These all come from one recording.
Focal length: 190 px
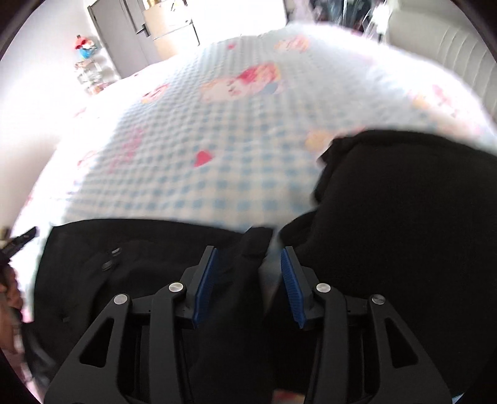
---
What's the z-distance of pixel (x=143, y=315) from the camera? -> 59mm
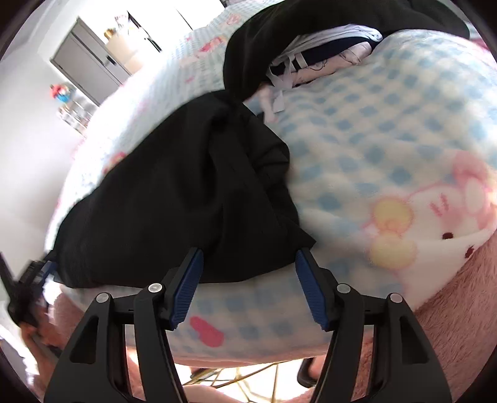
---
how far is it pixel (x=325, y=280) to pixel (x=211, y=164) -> 114mm
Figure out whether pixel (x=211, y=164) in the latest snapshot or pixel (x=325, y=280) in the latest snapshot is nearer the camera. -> pixel (x=325, y=280) in the latest snapshot
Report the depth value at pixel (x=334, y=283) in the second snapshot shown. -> 78mm
